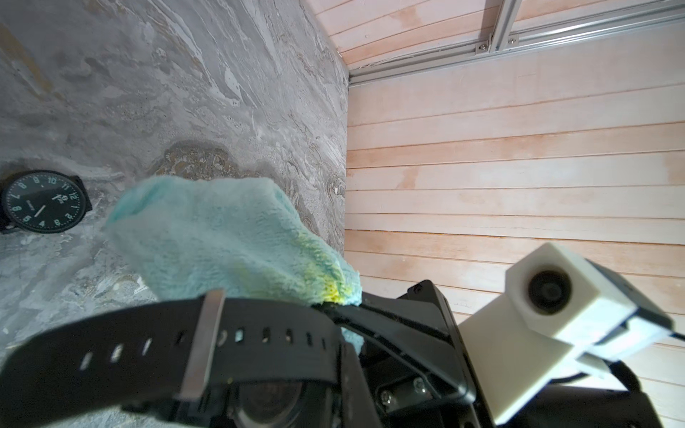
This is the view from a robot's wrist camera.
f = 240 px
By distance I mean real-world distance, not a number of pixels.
The straight-line distance between the spot at <193, 81> and the spot at <257, 64> is 12cm.
In terms of distance to the camera, between the spot at <511, 187> and the spot at <193, 81> the larger belongs to the spot at <511, 187>.
Ranking the spot at <480, 202> and the spot at <257, 64> by depth, the farther comes out as the spot at <480, 202>.
The camera's distance to the spot at <426, 215> comes out to 67cm.
The estimated depth of the spot at <252, 55> from the camera is 33cm.
In camera coordinates, the spot at <63, 262> has a depth of 17cm.
